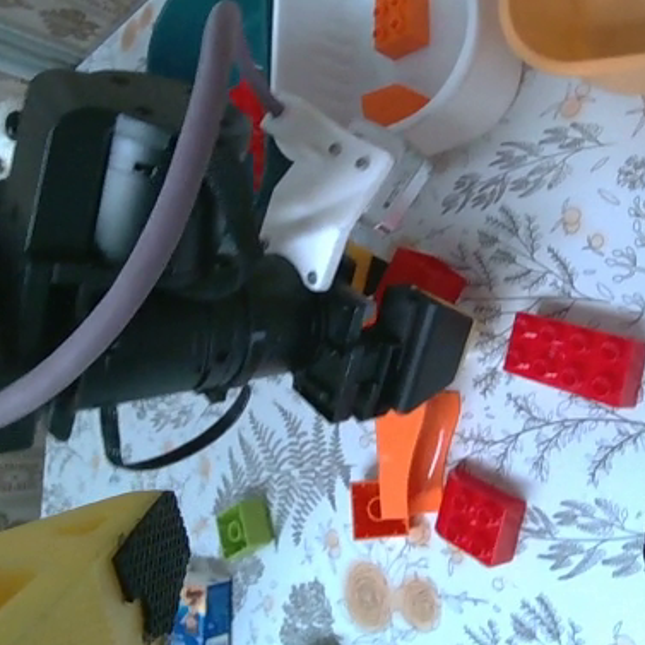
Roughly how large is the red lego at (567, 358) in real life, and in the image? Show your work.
Real size ≈ 6.4 cm
Endpoints: (510, 345), (641, 377)
Apparent size = sqrt((641 - 510)^2 + (377 - 345)^2) = 135 px
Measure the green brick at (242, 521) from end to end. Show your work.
Real size ≈ 3.3 cm
Endpoints: (238, 503), (250, 553)
Apparent size = sqrt((250 - 238)^2 + (553 - 503)^2) = 51 px
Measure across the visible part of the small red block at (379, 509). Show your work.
Real size ≈ 2.8 cm
Endpoints: (378, 485), (381, 538)
Apparent size = sqrt((381 - 378)^2 + (538 - 485)^2) = 53 px
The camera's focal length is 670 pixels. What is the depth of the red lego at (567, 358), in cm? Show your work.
Depth = focal length * real size / apparent size = 670 * 6.4 / 135 = 31.8 cm
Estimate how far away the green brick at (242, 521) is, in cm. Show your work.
Depth = focal length * real size / apparent size = 670 * 3.3 / 51 = 43.4 cm
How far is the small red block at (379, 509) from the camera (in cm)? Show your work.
Depth = focal length * real size / apparent size = 670 * 2.8 / 53 = 35.4 cm
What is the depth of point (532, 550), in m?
0.331
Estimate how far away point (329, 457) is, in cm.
43.7
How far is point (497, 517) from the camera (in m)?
0.325
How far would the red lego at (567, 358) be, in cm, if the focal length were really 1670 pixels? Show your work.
Depth = focal length * real size / apparent size = 1670 * 6.4 / 135 = 79.2 cm
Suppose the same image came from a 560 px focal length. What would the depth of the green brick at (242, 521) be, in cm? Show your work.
Depth = focal length * real size / apparent size = 560 * 3.3 / 51 = 36.2 cm
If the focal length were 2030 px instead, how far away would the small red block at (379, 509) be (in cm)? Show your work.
Depth = focal length * real size / apparent size = 2030 * 2.8 / 53 = 107.2 cm
